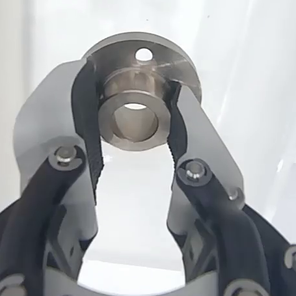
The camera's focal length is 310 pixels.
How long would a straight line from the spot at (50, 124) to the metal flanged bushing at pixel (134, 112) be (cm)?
4.2 cm

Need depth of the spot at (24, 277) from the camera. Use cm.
6.6 cm

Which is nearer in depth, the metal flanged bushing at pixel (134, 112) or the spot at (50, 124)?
The spot at (50, 124)

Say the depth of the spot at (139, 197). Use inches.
12.9 in

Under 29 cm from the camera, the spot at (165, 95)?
Yes

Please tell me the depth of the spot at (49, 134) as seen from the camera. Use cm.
9.4 cm

